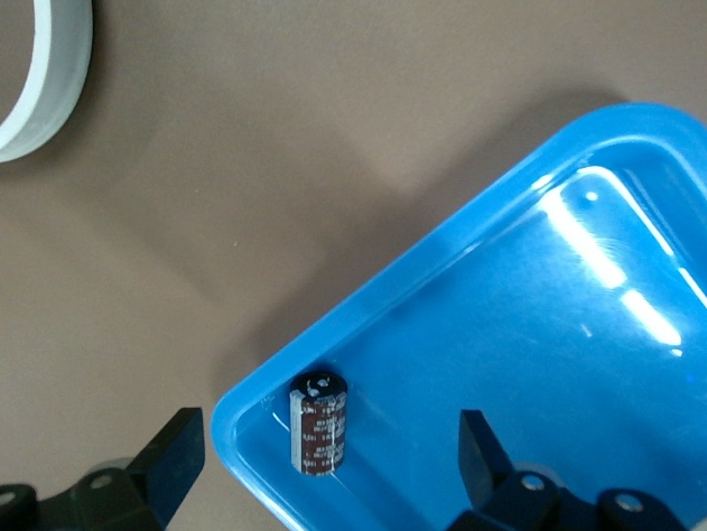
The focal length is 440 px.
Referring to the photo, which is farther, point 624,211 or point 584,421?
point 584,421

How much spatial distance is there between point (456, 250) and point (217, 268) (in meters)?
0.13

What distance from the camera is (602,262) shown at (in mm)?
195

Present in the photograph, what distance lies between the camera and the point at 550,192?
189 mm

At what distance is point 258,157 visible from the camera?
0.688ft

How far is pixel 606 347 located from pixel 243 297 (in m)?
0.18

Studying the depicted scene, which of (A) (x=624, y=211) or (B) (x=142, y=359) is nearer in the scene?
(A) (x=624, y=211)

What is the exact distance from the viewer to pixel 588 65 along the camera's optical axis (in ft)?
0.58

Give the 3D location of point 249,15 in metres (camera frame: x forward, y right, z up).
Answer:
(0.191, -0.046, 0.110)

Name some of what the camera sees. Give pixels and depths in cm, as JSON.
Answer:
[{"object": "dark-brown cylindrical electrolytic capacitor", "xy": [319, 424], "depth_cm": 21.6}]

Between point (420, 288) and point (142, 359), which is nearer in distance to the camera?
point (420, 288)

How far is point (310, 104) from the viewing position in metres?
0.20

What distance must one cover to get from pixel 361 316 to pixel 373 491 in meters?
0.13

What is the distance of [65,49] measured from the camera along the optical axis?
0.19 m

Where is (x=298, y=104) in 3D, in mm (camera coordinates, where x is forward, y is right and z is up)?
(199, -25, 74)

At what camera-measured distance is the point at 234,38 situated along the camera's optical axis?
0.20 m

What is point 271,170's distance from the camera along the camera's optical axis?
0.21m

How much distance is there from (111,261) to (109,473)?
0.532 feet
